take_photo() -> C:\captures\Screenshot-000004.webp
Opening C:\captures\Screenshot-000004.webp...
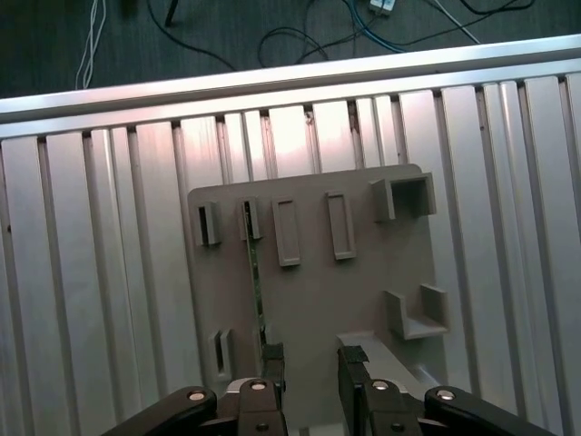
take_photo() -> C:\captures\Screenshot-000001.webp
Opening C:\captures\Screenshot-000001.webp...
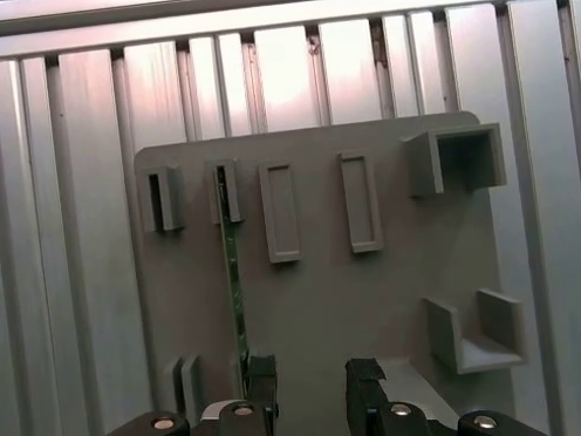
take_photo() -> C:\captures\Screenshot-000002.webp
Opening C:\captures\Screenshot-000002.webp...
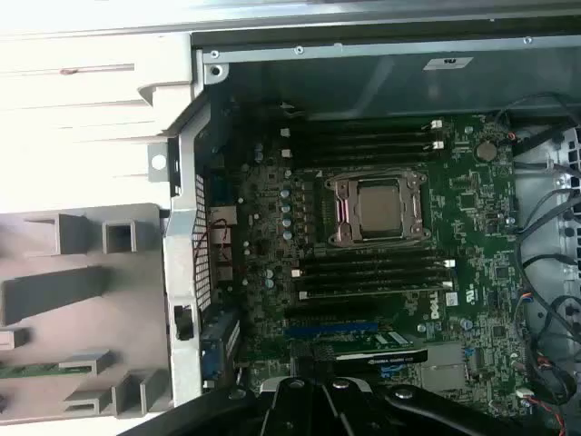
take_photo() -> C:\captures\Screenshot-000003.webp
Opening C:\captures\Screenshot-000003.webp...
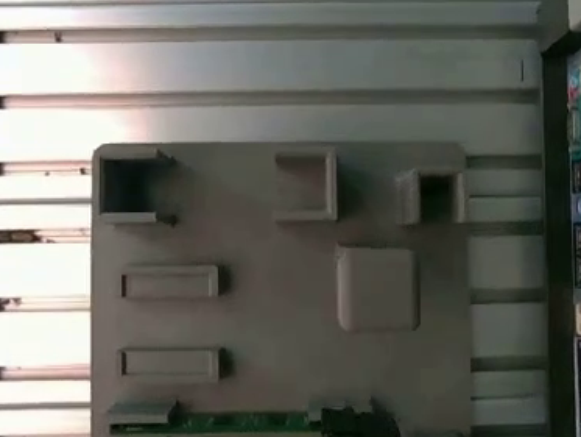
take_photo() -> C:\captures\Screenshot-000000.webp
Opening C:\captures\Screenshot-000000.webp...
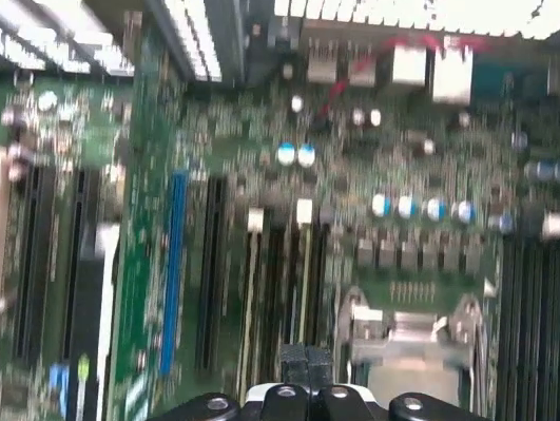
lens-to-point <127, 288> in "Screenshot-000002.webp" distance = 36.3 cm
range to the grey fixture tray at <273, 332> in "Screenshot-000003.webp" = 35.5 cm
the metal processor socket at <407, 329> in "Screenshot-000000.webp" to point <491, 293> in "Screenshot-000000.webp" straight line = 4.6 cm
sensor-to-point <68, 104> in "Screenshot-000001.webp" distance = 27.5 cm
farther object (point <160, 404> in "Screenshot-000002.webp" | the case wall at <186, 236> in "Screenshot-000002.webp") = point <160, 404> in "Screenshot-000002.webp"
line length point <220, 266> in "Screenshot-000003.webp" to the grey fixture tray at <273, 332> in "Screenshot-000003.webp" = 4.9 cm
